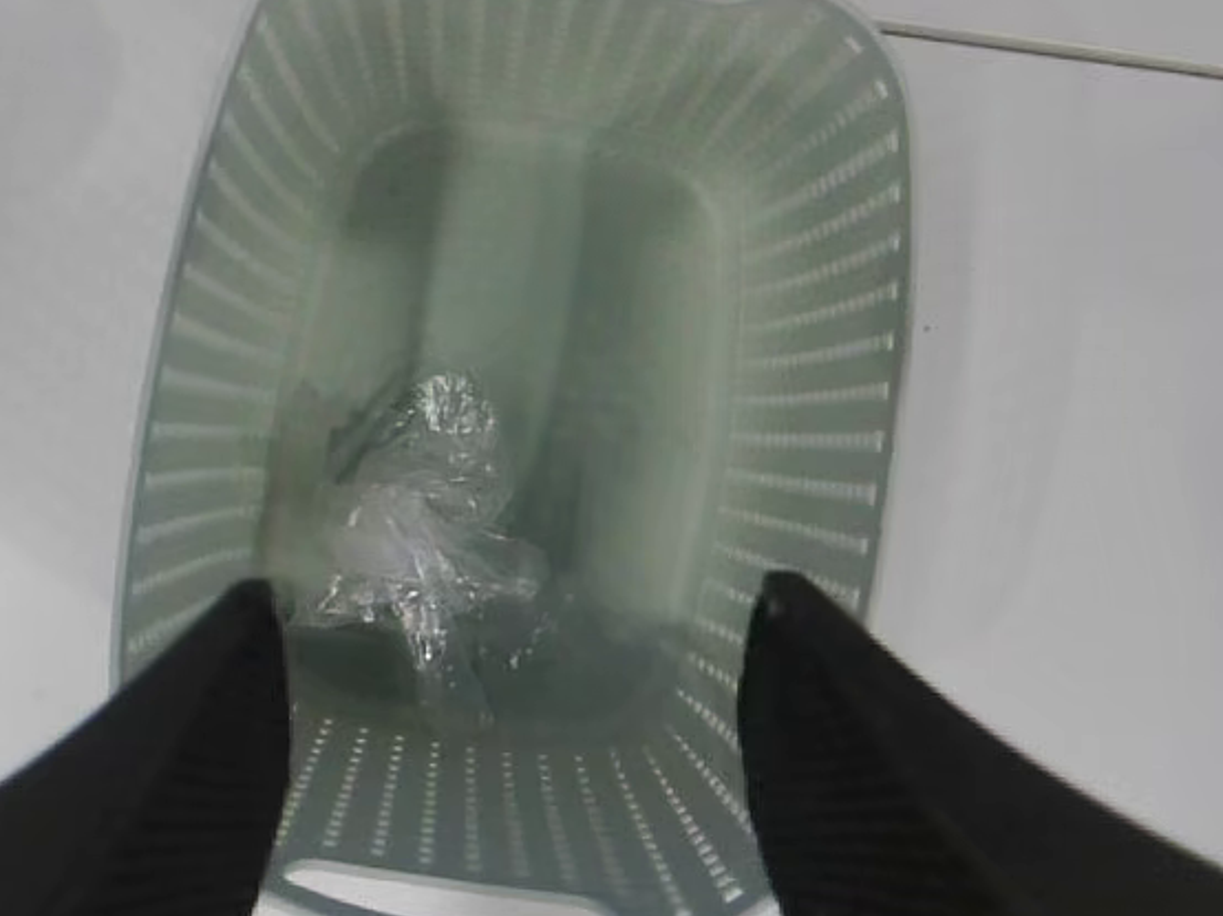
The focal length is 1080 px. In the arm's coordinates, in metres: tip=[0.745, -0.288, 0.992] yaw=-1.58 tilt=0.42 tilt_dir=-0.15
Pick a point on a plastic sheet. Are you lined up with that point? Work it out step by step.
Plastic sheet: at (418, 533)
Going straight down, the gripper lands at: (461, 473)
Offset right in the image ≈ -0.011 m
Offset up in the image ≈ -0.014 m
Image right, in the arm's axes = (cos(yaw), sin(yaw)) = (cos(-1.58), sin(-1.58)) = (-0.009, -1.000)
Image up, in the arm's axes = (-sin(yaw), cos(yaw)) = (1.000, -0.009)
Move = offset right × image right + offset up × image up = -0.011 × (-0.009, -1.000) + (-0.014) × (1.000, -0.009) = (-0.014, 0.011) m
Goal = tip + move = (0.745, -0.288) + (-0.014, 0.011) = (0.731, -0.277) m
Length of the move = √((-0.014)² + 0.011²) = 0.018 m
Lined up (within 0.02 m)? 0.018 < 0.02, so yes
